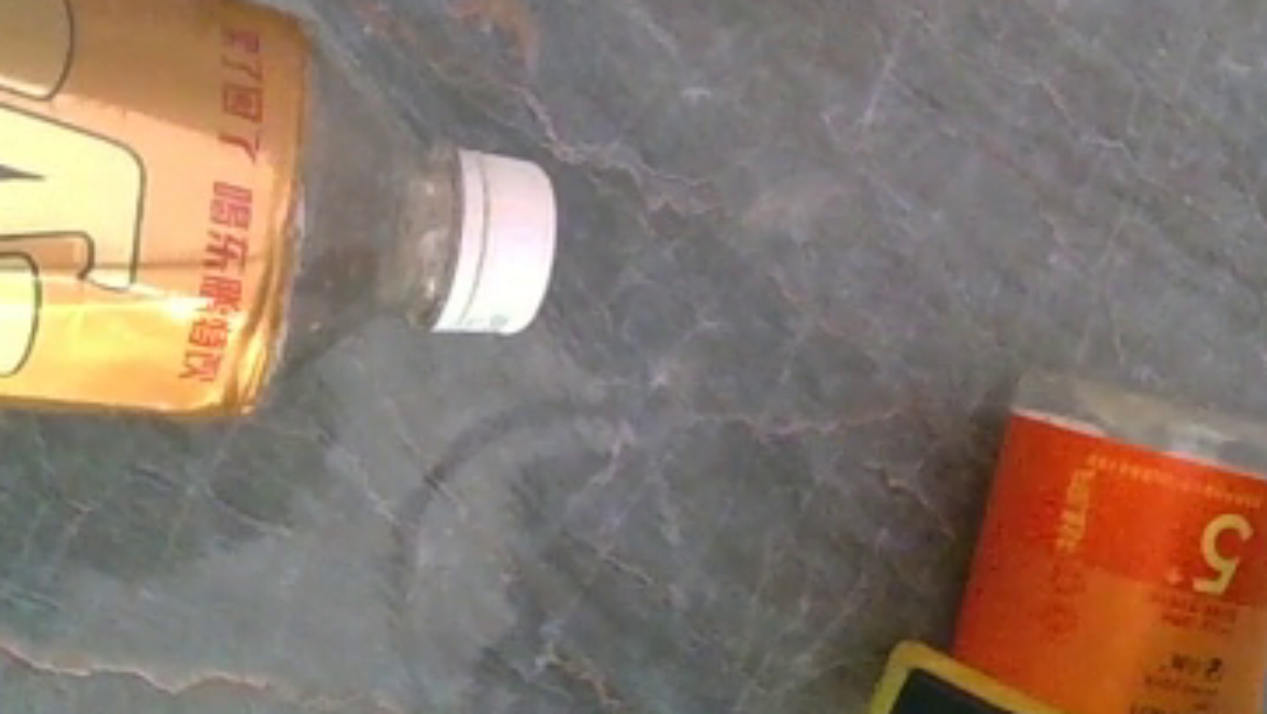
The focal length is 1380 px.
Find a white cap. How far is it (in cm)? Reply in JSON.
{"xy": [502, 267], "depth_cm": 22.0}
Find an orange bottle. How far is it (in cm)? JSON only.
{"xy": [1132, 551], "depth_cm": 26.4}
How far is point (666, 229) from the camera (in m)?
0.284
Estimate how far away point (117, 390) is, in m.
0.190
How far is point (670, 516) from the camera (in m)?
0.280
